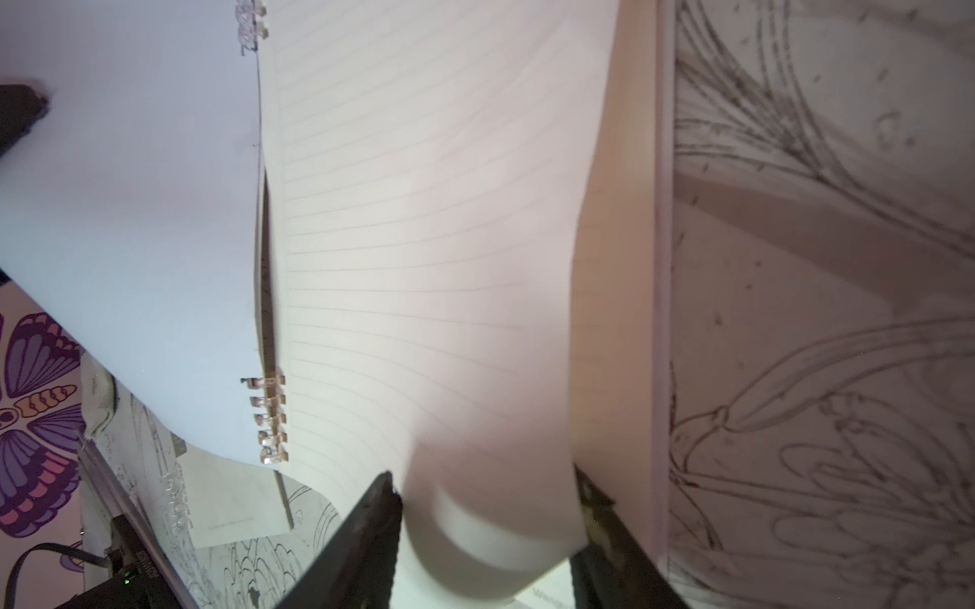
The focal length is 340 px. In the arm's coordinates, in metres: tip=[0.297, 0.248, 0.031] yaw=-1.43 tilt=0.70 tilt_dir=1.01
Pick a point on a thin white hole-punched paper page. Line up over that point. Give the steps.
Thin white hole-punched paper page: at (431, 108)
Going straight down, the gripper lands at: (519, 457)
Offset right in the image ≈ -0.014 m
Offset up in the image ≈ 0.100 m
Image right, in the arm's axes = (cos(yaw), sin(yaw)) = (cos(-1.43), sin(-1.43)) = (0.140, -0.990)
Image up, in the arm's axes = (-sin(yaw), cos(yaw)) = (0.990, 0.140)
Move = offset right × image right + offset up × image up = -0.014 × (0.140, -0.990) + 0.100 × (0.990, 0.140) = (0.097, 0.028) m
Goal = tip + move = (0.297, 0.248) + (0.097, 0.028) = (0.394, 0.276) m
Distance to move = √(0.097² + 0.028²) = 0.101 m
Lined up to begin with (within 0.02 m)? 0.101 ≥ 0.02, so no
